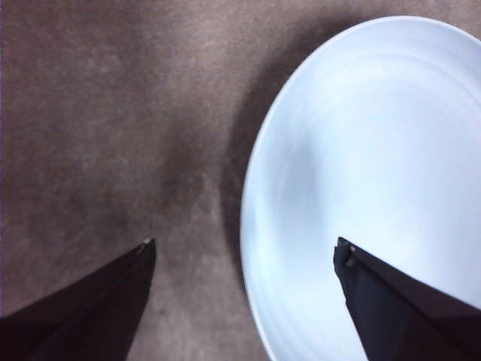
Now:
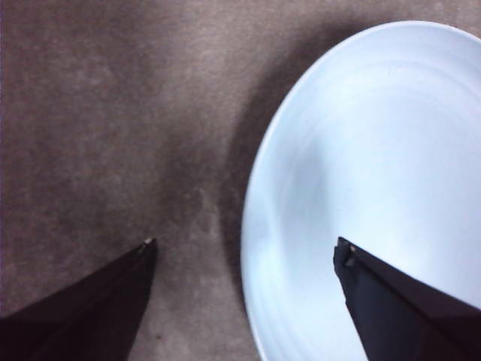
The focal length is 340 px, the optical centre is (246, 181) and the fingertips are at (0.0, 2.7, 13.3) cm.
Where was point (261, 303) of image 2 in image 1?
[260, 287]
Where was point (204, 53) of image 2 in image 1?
[207, 43]
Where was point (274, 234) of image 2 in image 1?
[271, 222]
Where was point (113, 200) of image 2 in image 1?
[121, 181]
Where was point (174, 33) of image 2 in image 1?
[179, 25]
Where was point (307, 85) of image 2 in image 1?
[303, 75]
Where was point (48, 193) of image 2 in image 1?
[59, 174]
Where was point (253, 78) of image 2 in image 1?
[253, 69]
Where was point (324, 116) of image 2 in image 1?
[320, 107]
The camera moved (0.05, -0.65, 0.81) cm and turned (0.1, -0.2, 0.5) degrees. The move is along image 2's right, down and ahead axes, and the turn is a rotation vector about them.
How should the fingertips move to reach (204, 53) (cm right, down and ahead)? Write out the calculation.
Match in image 1: (207, 43)
Lens distortion: small
With the camera's turn undone = (207, 43) rotated by (-0.1, 0.2, -0.5) degrees = (207, 44)
Disparity in y = 44 - 53 = -9 px, too small to triangulate
Depth by eye ≈ 15.0 cm
Right of the camera = (x - centre x) · depth / focal length = (204 - 246) · 15.0 / 340 = -1.9 cm
Down from the camera = (y - centre y) · depth / focal length = (53 - 181) · 15.0 / 340 = -5.6 cm
Offset = (right, down, depth) - fingertips = (-1.9, -5.6, 15.0) - (0.0, 2.7, 13.3) = (-1.9, -8.3, 1.7) cm
Between the fingers? no
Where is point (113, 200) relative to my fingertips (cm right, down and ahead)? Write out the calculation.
Match in image 1: (121, 181)
Lens distortion: small
With the camera's turn undone = (121, 181) rotated by (-0.1, 0.2, -0.5) degrees = (122, 183)
Disparity in y = 183 - 200 = -17 px
Pixels from centre = 183 - 181 = 2 px
Depth = (focal length · move down - pixels from centre · move ahead) / disparity = (340 · (-0.65) - 2 · 0.81) / (-17) = (-221 - 1.62) / (-17) = -222.62 / (-17) = 13.1 cm
Right of the camera = (x - centre x) · depth / focal length = (113 - 246) · 13.1 / 340 = -5.1 cm
Down from the camera = (y - centre y) · depth / focal length = (200 - 181) · 13.1 / 340 = 0.7 cm
Offset = (right, down, depth) - fingertips = (-5.1, 0.7, 13.1) - (0.0, 2.7, 13.3) = (-5.1, -2.0, -0.2) cm
Between the fingers? no
